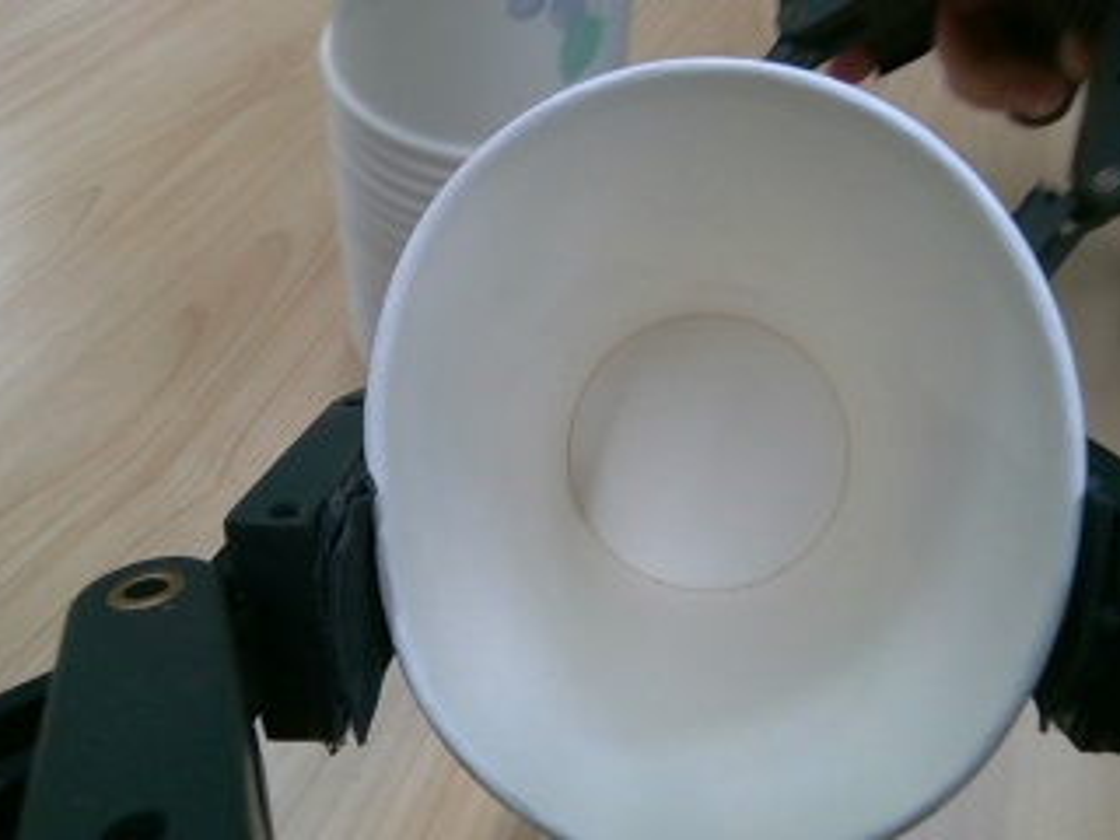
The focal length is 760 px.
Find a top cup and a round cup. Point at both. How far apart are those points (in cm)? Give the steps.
Top cup: pixel (453, 61), depth ≈ 15.8 cm
Round cup: pixel (726, 414), depth ≈ 12.1 cm
Offset in the image plane ≈ 8.9 cm
Depth offset = 15.8 - 12.1 = 3.7 cm
Straight-line distance = sqrt(offset in the image plane^2 + depth offset^2) = sqrt(8.9^2 + 3.7^2) = 9.6 cm
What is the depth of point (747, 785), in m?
0.08
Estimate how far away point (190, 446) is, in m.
0.22
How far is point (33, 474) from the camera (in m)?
0.21
